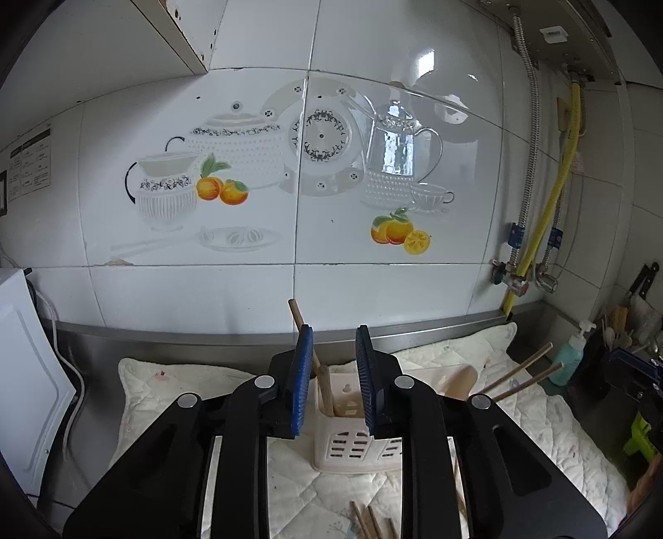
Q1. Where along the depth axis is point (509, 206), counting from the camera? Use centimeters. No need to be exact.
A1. 39 cm

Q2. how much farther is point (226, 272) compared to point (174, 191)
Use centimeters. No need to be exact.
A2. 6 cm

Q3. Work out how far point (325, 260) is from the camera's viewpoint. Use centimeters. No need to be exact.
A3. 34 cm

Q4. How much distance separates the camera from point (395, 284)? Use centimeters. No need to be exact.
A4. 38 cm

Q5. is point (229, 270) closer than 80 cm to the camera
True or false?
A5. true

